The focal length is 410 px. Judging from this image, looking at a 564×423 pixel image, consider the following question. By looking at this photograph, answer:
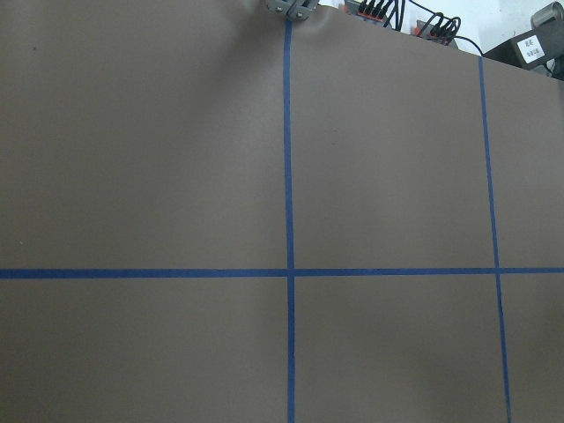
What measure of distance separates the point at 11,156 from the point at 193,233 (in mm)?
205

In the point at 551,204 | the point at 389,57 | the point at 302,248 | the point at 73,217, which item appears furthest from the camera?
the point at 551,204

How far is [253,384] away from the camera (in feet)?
1.624

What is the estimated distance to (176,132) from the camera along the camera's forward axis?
0.501 m

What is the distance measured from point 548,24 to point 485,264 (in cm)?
64.0

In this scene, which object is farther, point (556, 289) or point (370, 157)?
point (556, 289)

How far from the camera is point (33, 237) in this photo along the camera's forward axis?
42.2 cm

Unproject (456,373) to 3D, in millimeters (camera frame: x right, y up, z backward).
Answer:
(267, -246, -628)

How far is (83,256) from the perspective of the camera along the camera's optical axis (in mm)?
439

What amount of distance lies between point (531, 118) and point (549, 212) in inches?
7.38

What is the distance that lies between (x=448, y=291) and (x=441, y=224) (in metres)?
0.106

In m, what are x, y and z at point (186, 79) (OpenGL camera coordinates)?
(-0.121, 0.169, -0.516)

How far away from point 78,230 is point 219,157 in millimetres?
184

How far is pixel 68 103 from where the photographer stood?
0.455m

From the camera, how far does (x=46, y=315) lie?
1.367 ft

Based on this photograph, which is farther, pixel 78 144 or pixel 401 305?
pixel 401 305

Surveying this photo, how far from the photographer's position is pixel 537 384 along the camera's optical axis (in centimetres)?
69.9

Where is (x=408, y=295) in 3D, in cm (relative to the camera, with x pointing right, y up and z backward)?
(18.9, -12.3, -61.2)

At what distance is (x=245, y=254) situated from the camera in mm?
515

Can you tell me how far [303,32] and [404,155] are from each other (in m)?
0.244

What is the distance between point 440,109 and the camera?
69.6cm

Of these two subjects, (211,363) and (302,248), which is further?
(302,248)

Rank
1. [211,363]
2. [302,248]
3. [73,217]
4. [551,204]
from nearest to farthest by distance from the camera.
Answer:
[73,217], [211,363], [302,248], [551,204]
